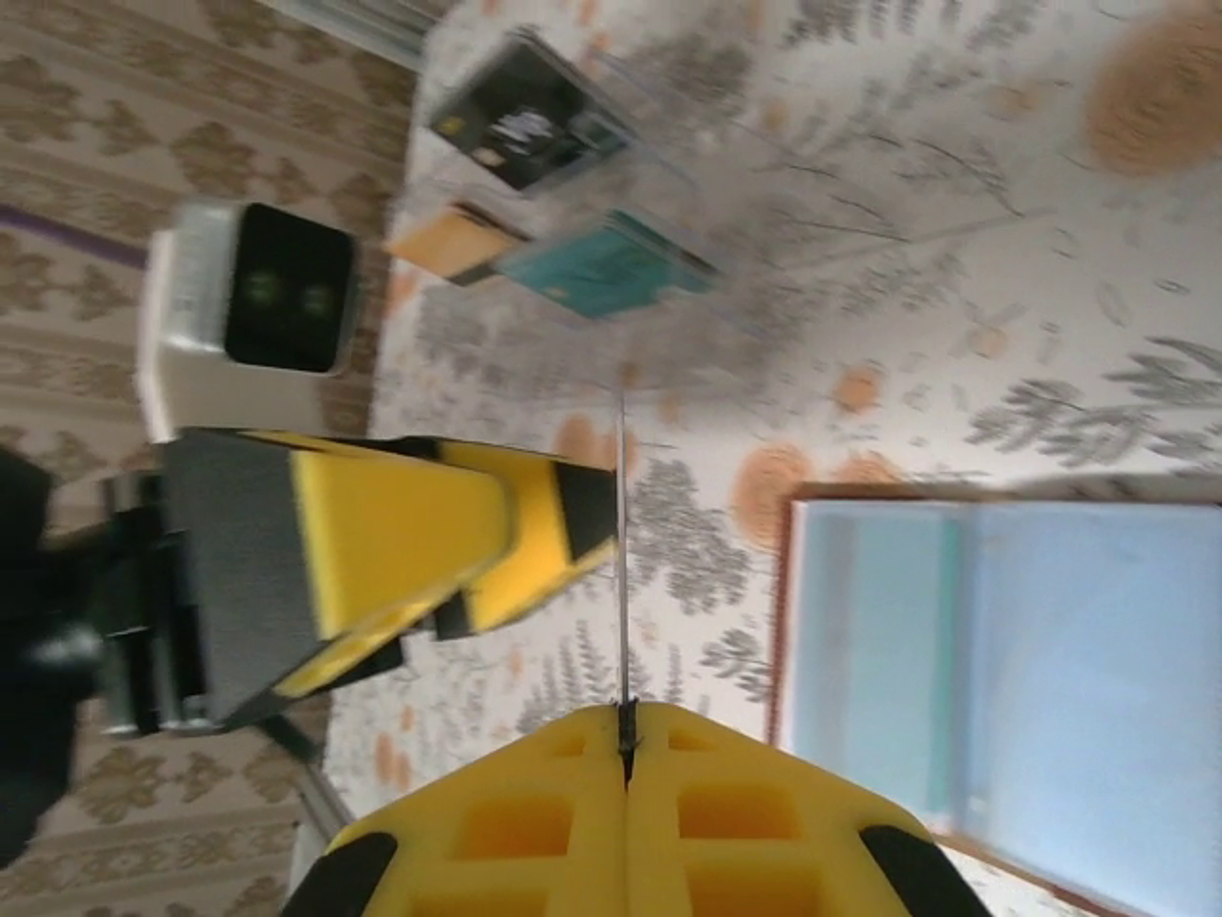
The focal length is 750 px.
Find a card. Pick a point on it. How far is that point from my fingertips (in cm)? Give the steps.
Where the fingertips would meet: pixel (626, 742), depth ≈ 9.3 cm
Card: pixel (527, 119), depth ≈ 28.3 cm
Forward = object depth - fingertip depth = 28.3 - 9.3 = 19.0 cm
Right of the fingertips ≈ -3.5 cm
Down from the fingertips ≈ -16.4 cm
Total distance = √(forward² + right² + down²) = √(19.0² + (-3.5)² + (-16.4)²) = 25.3 cm
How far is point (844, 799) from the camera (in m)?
0.067
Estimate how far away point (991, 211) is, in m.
0.234
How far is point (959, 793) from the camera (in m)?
0.210
